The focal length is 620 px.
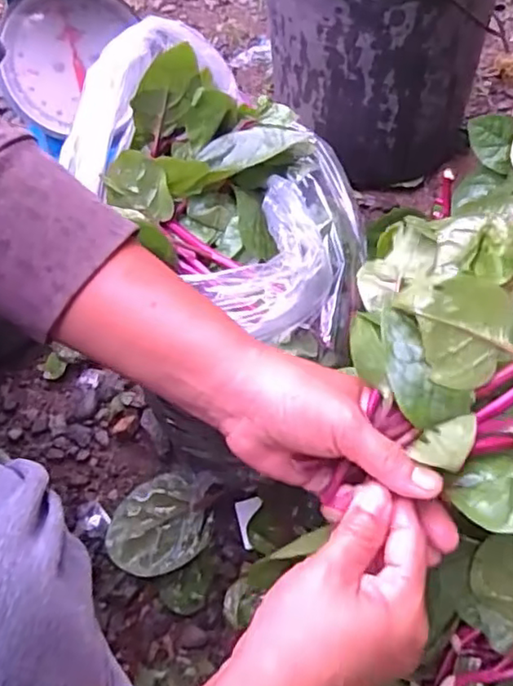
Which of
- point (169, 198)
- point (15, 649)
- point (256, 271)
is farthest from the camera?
point (169, 198)

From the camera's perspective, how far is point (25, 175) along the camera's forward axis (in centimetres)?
32.5

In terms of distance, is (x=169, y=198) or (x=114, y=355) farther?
(x=169, y=198)

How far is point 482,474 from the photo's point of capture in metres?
0.33

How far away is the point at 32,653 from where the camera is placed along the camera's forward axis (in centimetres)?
21.2

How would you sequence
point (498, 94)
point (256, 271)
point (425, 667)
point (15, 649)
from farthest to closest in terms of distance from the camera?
point (498, 94) > point (425, 667) > point (256, 271) > point (15, 649)

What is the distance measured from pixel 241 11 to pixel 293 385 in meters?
1.01

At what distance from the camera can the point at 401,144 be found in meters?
0.75

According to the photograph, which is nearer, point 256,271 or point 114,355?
point 114,355

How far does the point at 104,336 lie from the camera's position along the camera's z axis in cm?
33.7

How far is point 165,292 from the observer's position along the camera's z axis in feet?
1.11

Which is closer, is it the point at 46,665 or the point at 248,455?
the point at 46,665

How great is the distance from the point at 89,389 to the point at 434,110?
521 mm

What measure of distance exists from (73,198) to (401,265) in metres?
0.20

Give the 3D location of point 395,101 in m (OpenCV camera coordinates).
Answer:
(0.165, -0.285, 0.692)

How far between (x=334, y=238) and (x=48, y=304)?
0.811 ft

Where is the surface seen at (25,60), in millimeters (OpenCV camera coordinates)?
(-320, -392, 824)

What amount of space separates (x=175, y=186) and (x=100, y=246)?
0.670ft

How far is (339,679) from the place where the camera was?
0.28m

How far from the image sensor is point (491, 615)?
423mm

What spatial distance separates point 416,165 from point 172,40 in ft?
1.29

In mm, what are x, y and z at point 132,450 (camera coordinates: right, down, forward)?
(-127, 107, 660)

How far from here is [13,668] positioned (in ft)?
0.67
